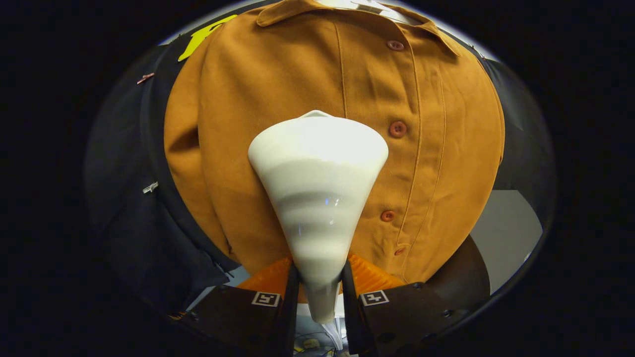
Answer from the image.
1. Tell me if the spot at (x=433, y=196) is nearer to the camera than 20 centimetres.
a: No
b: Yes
b
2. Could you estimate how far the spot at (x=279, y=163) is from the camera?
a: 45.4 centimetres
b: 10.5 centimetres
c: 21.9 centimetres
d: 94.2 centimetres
b
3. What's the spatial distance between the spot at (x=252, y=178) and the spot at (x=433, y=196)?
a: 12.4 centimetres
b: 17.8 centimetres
b
